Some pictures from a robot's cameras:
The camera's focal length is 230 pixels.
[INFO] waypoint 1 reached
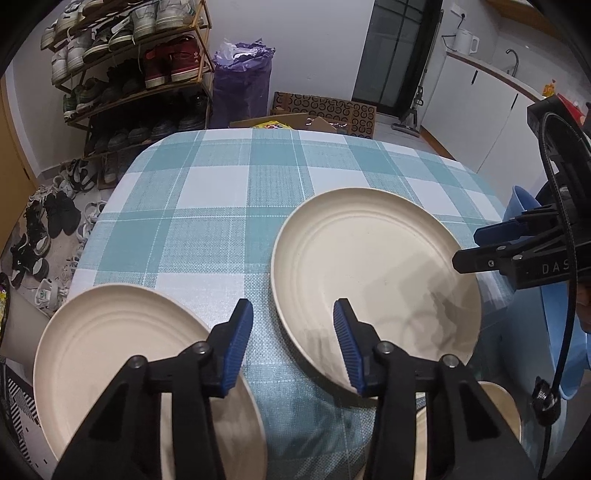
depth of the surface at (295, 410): 0.120 m
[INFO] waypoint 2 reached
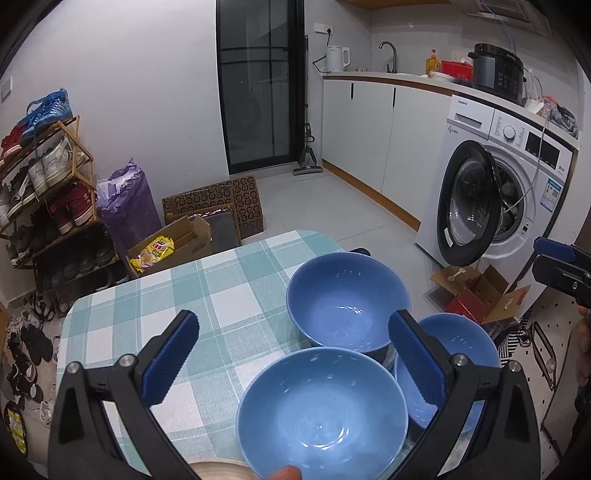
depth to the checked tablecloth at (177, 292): 0.392 m
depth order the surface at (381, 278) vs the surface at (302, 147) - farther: the surface at (302, 147)
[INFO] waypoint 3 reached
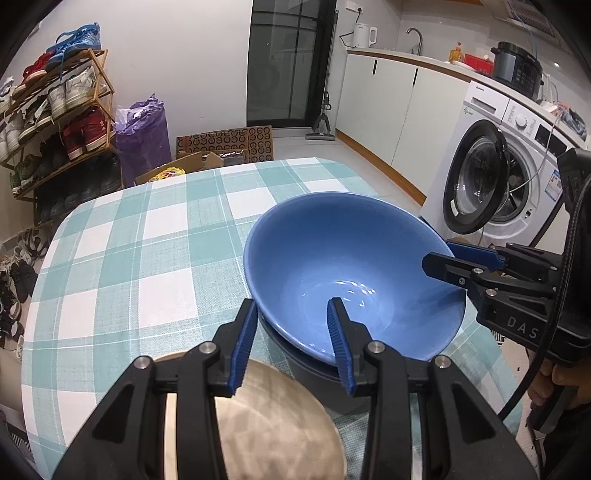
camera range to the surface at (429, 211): 1.061 m
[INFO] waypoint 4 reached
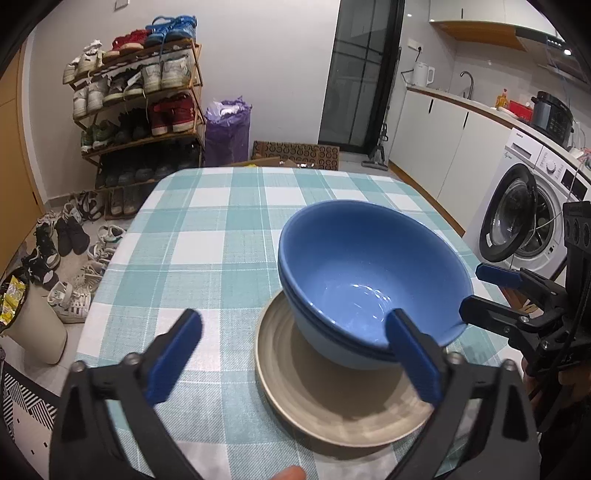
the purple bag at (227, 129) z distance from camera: 0.775 m
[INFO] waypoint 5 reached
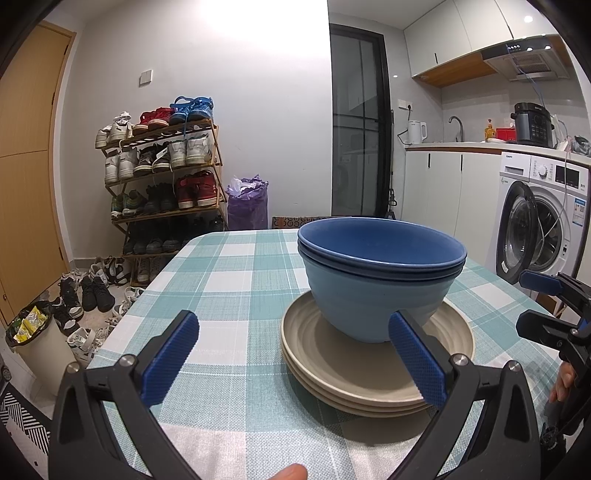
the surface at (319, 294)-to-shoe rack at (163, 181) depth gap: 0.899 m
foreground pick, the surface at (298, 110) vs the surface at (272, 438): the surface at (272, 438)
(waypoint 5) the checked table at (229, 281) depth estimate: 0.365 m
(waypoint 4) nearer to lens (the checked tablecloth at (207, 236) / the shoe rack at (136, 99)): the checked tablecloth
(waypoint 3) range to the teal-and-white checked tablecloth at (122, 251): 0.270 m
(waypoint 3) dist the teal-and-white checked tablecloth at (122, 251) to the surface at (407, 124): 1.500 m
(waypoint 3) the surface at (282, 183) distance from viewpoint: 0.421 m
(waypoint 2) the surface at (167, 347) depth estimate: 0.073 m
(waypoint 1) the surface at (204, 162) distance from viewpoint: 0.261 m
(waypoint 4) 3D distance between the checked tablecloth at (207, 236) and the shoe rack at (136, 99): 0.879 m
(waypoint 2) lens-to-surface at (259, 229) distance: 1.232 m
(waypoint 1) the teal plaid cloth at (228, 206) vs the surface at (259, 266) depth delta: 0.036 m
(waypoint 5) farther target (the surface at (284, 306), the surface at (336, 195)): the surface at (336, 195)
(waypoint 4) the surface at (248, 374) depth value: 0.190 m
